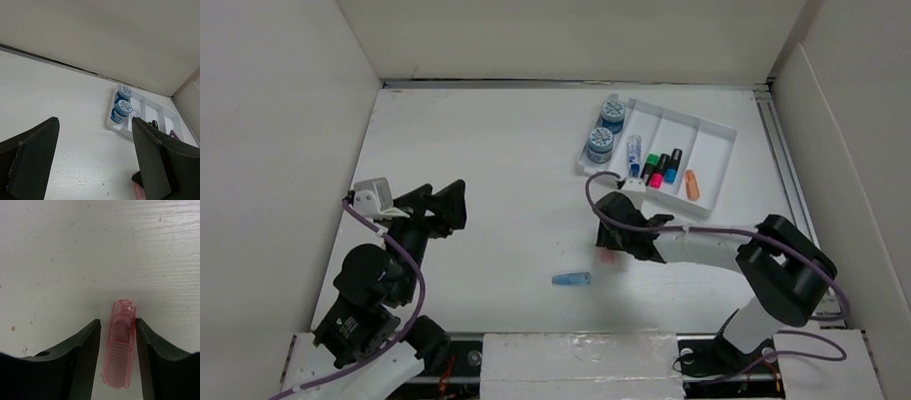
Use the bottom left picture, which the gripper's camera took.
Say the depth of the pink cap at [119, 349]. I need it in cm. A rough figure will do. Don't use digits.
fifteen centimetres
